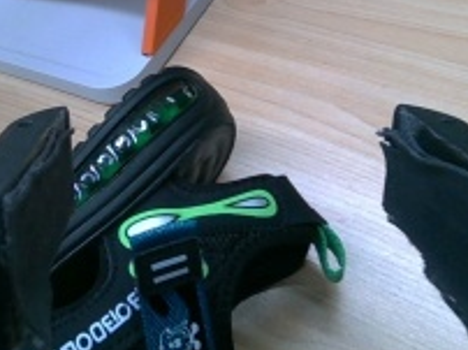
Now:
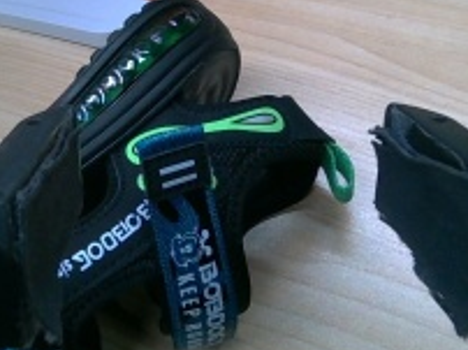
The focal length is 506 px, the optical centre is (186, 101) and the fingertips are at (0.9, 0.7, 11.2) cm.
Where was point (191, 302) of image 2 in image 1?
out of view
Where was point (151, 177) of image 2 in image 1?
[143, 270]
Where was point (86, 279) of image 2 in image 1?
out of view
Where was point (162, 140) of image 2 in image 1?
[155, 235]
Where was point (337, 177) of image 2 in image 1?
[328, 258]
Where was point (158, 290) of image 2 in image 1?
out of view
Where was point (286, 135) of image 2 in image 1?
[278, 219]
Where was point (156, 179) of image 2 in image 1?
[147, 273]
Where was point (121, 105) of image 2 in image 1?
[116, 184]
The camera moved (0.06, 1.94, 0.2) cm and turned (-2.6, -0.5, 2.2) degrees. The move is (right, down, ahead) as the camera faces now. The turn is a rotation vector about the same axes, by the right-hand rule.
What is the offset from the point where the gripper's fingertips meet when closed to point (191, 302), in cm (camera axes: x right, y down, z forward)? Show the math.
Same point in image 1: out of view, so can't triangulate
Depth ≈ 13.9 cm
Right of the camera = (x - centre x) * depth / focal length = (191 - 186) * 13.9 / 506 = 0.1 cm
Down from the camera = (y - centre y) * depth / focal length = (302 - 101) * 13.9 / 506 = 5.5 cm
From the fingertips = (right, down, depth) - fingertips = (0.1, 5.5, 13.9) - (0.9, 0.7, 11.2) = (-0.8, 4.8, 2.7) cm
If I closed now, would that point be between the fingertips? no
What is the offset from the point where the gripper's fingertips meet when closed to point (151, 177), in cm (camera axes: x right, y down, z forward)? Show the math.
Same point in image 1: (143, 270)
Lens distortion: small
Corrected for the turn = (143, 270) rotated by (2.6, 0.5, -2.2) degrees = (154, 246)
Shift in y = 246 - 177 = 69 px
Pixels from centre = 246 - 101 = 145 px
Depth = (focal length * move down - pixels from centre * move ahead) / shift = (506 * 1.94 - 145 * 0.2) / 69 = (981.64 - 29) / 69 = 952.64 / 69 = 13.8 cm
Right of the camera = (x - centre x) * depth / focal length = (151 - 186) * 13.8 / 506 = -1.0 cm
Down from the camera = (y - centre y) * depth / focal length = (177 - 101) * 13.8 / 506 = 2.1 cm
From the fingertips = (right, down, depth) - fingertips = (-1.0, 2.1, 13.8) - (0.9, 0.7, 11.2) = (-1.9, 1.4, 2.6) cm
If I closed now, would that point be between the fingertips? no
